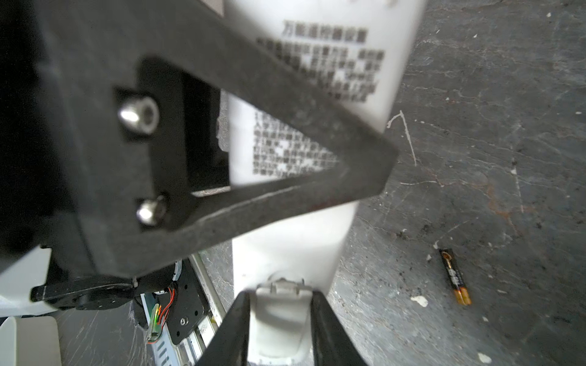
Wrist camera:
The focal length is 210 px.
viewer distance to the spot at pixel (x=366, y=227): 23.1 centimetres
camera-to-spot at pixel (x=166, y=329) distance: 30.7 centimetres
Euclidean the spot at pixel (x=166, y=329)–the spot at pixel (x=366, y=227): 32.0 centimetres
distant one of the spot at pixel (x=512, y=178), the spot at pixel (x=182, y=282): The spot at pixel (x=182, y=282)
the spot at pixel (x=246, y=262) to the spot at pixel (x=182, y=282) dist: 29.7 centimetres
